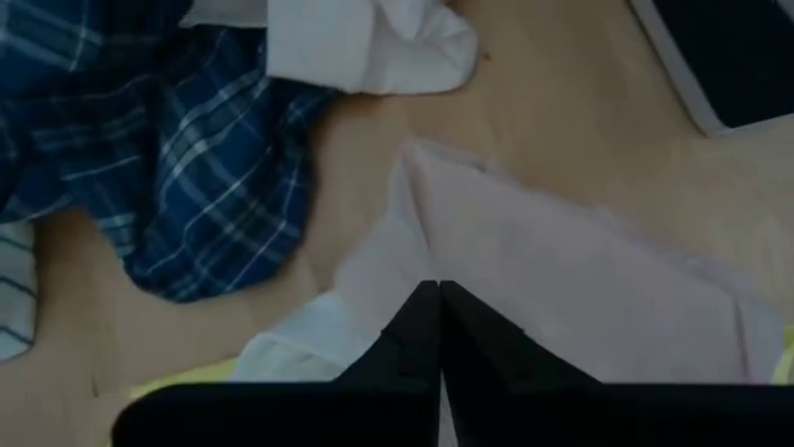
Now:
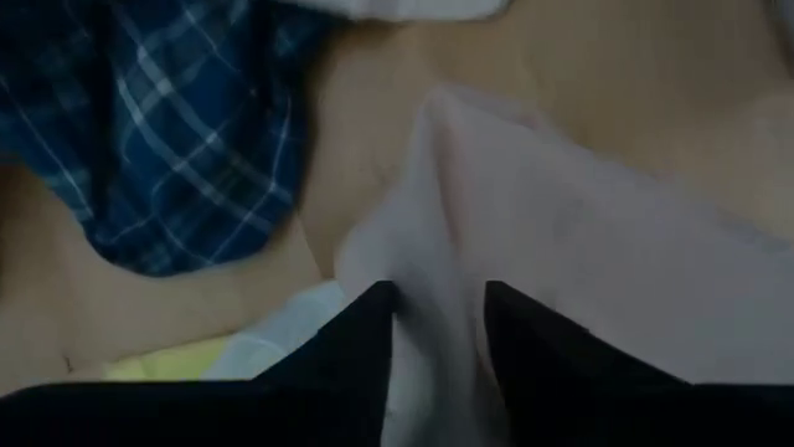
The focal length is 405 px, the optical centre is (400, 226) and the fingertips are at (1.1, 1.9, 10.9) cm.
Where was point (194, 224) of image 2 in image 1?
[218, 254]
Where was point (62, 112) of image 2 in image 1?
[119, 167]
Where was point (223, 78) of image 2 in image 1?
[246, 139]
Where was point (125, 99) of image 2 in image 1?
[168, 158]
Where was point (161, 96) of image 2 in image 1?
[197, 153]
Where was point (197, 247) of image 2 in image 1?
[220, 275]
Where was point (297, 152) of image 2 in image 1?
[303, 197]
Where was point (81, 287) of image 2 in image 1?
[113, 317]
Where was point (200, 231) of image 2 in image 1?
[223, 260]
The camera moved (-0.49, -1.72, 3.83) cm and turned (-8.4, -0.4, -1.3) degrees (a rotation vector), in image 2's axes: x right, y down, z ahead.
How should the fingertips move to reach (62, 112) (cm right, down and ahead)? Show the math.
Match in image 1: (119, 167)
Lens distortion: small
Corrected for the turn = (119, 167) rotated by (8.4, 0.4, 1.3) degrees = (116, 98)
Parallax in x = 116 - 62 = 54 px
Pixels from centre = 116 - 400 = -284 px
Depth = (focal length * move right - pixels from centre * move ahead) / parallax = (405 * (-0.49) - (-284) * 3.83) / 54 = (-198.45 - (-1087.72)) / 54 = 889.27 / 54 = 16.5 cm
Right of the camera: about -14.0 cm
Down from the camera: about -4.7 cm
From the fingertips = (right, down, depth) - fingertips = (-14.0, -4.7, 16.5) - (1.1, 1.9, 10.9) = (-15.1, -6.6, 5.6) cm
Between the fingers? no
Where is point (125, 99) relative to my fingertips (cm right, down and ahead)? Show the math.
Match in image 1: (168, 158)
Lens distortion: small
Corrected for the turn = (168, 158) rotated by (8.4, 0.4, 1.3) degrees = (165, 90)
Parallax in x = 165 - 125 = 40 px
Pixels from centre = 165 - 400 = -235 px
Depth = (focal length * move right - pixels from centre * move ahead) / parallax = (405 * (-0.49) - (-235) * 3.83) / 40 = (-198.45 - (-900.05)) / 40 = 701.6 / 40 = 17.5 cm
Right of the camera: about -12.0 cm
Down from the camera: about -5.6 cm
From the fingertips = (right, down, depth) - fingertips = (-12.0, -5.6, 17.5) - (1.1, 1.9, 10.9) = (-13.1, -7.5, 6.6) cm
Between the fingers? no
